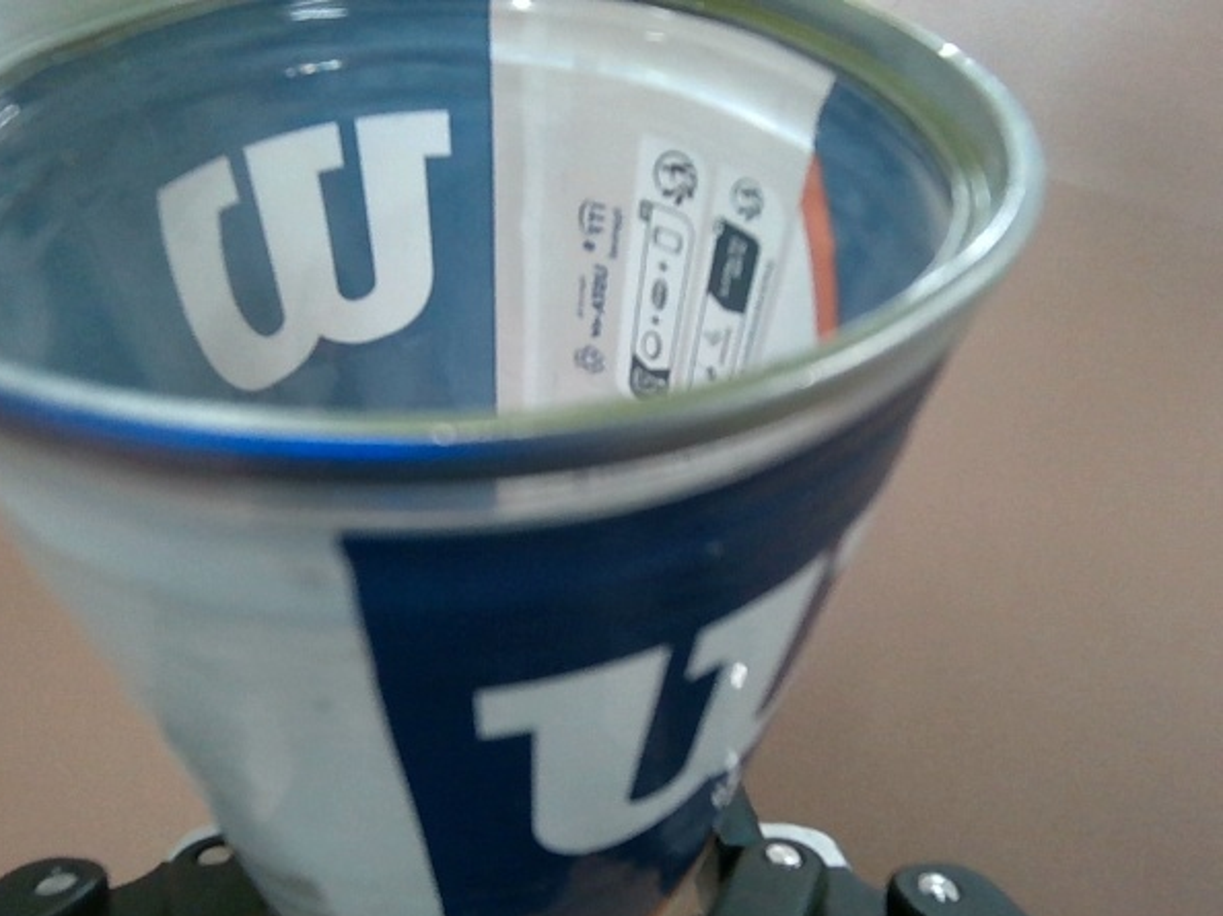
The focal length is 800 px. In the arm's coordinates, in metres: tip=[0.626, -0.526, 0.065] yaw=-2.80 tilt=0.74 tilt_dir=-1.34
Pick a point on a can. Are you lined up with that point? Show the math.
Can: pixel (521, 618)
Spot straight below the gripper: (520, 804)
Offset right in the image ≈ -0.003 m
Offset up in the image ≈ -0.014 m, ignoring height (the point only appears above the landing spot because of the viewpoint)
Image right, in the arm's axes = (cos(yaw), sin(yaw)) = (cos(-2.80), sin(-2.80)) = (-0.942, -0.335)
Image up, in the arm's axes = (-sin(yaw), cos(yaw)) = (0.335, -0.942)
Move = offset right × image right + offset up × image up = -0.003 × (-0.942, -0.335) + (-0.014) × (0.335, -0.942) = (-0.002, 0.014) m
New position = tip + move = (0.626, -0.526) + (-0.002, 0.014) = (0.624, -0.512) m
Length of the move = √((-0.002)² + 0.014²) = 0.014 m
Lined up (within 0.02 m)? 0.014 < 0.02, so yes
